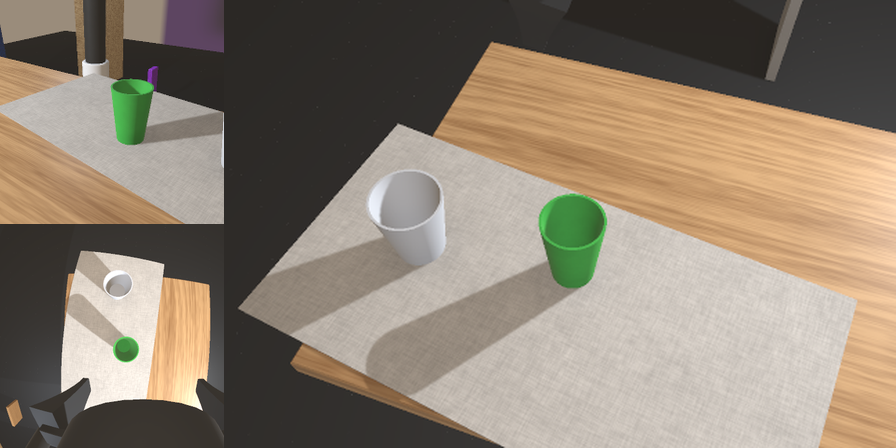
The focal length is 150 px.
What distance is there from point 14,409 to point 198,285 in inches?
80.10

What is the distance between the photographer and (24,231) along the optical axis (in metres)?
1.39

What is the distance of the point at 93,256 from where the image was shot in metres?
0.51

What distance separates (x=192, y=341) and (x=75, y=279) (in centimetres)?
50.4

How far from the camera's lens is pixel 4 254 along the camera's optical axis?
140.9 centimetres

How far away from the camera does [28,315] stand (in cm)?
143.6

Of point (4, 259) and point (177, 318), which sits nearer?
point (177, 318)

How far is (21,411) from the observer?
148.8cm

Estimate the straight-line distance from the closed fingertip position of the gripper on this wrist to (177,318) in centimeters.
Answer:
46.1

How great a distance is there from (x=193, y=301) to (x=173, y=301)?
8.8cm

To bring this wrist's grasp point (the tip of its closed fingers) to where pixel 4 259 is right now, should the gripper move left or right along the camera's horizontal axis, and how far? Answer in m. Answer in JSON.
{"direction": "left", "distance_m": 1.467}

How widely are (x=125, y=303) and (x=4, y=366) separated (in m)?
1.72

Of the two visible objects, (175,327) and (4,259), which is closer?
(175,327)

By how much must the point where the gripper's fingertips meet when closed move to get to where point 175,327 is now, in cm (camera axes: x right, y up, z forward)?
(20.7, 7.7, 39.4)

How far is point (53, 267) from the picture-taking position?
1.41 meters

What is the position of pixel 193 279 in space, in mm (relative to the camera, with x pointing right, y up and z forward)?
(869, 637, 1393)

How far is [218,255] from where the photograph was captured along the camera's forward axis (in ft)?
4.49

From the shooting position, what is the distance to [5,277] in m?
1.42

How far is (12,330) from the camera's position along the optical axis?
1.45 m

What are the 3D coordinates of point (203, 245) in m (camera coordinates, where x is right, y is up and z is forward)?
(1.074, 1.160, 1.367)

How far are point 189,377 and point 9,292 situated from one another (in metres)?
1.90

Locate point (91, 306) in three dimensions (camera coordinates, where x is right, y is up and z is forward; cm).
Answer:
(-7.5, 10.2, 51.9)

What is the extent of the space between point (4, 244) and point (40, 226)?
56.9 cm
